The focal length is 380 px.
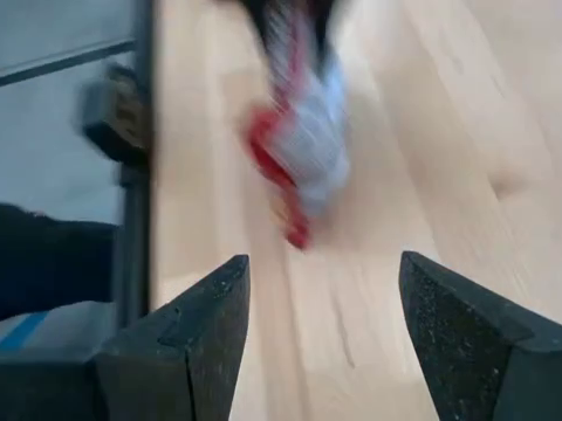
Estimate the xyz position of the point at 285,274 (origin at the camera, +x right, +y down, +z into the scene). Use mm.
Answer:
(3, 42, 250)

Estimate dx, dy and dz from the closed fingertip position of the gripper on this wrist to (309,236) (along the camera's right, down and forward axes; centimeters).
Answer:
(0.7, -0.1, 14.9)

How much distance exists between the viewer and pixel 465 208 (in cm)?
24.5

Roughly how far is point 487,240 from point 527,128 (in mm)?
93

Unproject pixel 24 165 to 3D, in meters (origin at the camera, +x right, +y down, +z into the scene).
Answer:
(-0.979, -0.172, 1.452)

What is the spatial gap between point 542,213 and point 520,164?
37mm

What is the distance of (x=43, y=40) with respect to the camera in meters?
1.802

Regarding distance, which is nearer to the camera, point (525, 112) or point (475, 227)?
point (475, 227)

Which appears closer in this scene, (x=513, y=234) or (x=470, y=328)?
(x=470, y=328)

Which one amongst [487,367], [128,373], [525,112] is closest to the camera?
[128,373]

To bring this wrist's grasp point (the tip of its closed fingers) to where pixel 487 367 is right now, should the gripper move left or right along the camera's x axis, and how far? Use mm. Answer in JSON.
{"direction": "right", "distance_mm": 24}

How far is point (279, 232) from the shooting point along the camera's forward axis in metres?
0.265

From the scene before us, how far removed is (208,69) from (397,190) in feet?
0.690

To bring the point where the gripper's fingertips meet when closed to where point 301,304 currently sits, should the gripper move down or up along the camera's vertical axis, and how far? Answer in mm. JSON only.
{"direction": "down", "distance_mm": 41}

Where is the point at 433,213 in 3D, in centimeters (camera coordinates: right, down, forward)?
(10.1, 0.2, 24.8)

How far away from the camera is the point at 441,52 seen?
12.12 inches

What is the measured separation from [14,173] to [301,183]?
1601 mm

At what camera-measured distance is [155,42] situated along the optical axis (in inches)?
15.33

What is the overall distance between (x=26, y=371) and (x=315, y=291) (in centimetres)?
21.4

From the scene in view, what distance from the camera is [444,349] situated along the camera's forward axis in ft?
0.263

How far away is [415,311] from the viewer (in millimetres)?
93

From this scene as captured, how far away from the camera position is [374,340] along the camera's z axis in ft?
0.725

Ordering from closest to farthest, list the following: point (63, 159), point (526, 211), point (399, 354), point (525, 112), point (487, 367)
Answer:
point (487, 367) < point (399, 354) < point (526, 211) < point (525, 112) < point (63, 159)

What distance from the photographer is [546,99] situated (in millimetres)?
269

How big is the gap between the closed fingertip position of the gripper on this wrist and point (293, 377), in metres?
0.138

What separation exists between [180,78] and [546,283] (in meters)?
0.330

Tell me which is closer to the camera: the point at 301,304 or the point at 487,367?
the point at 487,367
